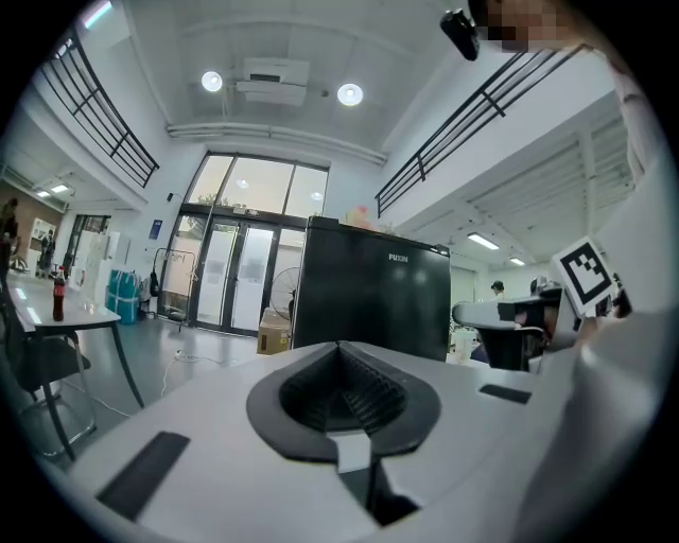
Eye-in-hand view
[request] What distance separates the fridge @ x=371, y=297 from the camera? I need it in metres.
[reply] Around 0.33 m.
[request] What distance separates the spot at pixel x=233, y=239 from the camera? I need it in metres.
[reply] Around 3.21 m.
[request] What distance separates the spot at pixel x=393, y=250 from the camera? I need it in metres.
[reply] Around 0.36 m.
[request] What distance separates the spot at pixel x=467, y=259 from the camera? I need it in metres.
[reply] Around 4.51 m.
[request] What distance separates the spot at pixel x=382, y=153 from the camera? I need it in metres.
[reply] Around 3.91 m.
[request] What distance separates the spot at pixel x=433, y=168 from the camera? I need it in metres.
[reply] Around 2.19 m.
